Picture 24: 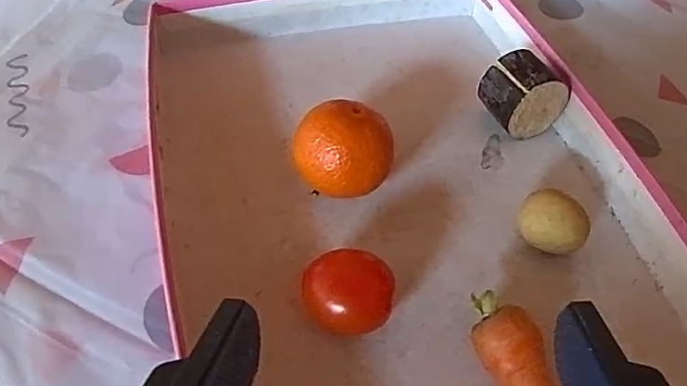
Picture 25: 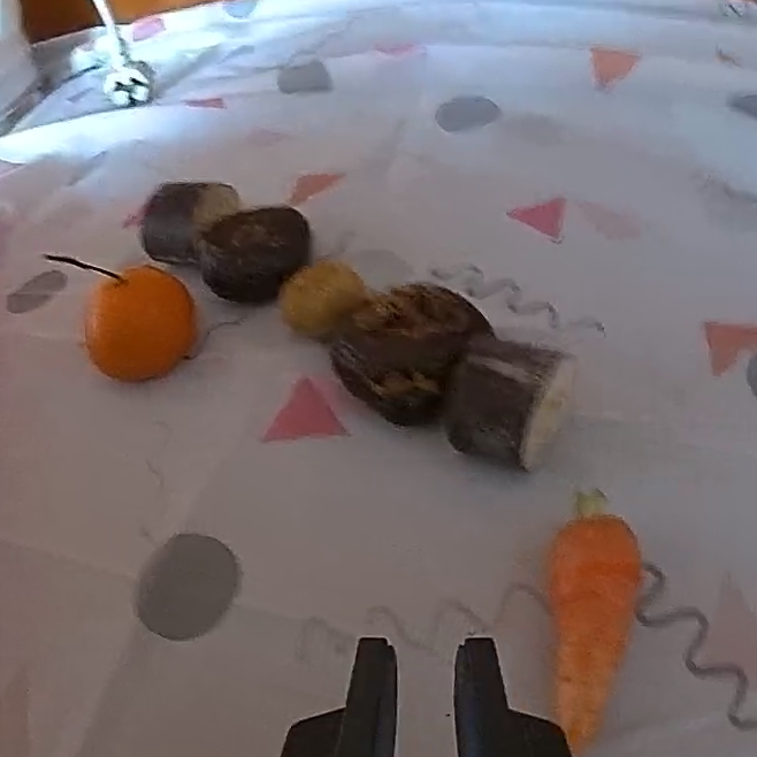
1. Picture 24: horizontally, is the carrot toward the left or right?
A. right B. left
A.
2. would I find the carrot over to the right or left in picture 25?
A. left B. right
B.
